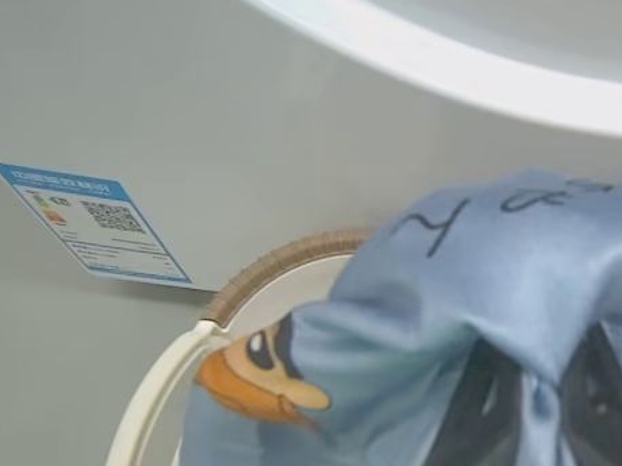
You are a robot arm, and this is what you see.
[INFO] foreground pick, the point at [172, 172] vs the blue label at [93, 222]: point at [172, 172]
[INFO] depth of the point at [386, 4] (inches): 10
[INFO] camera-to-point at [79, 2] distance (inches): 10
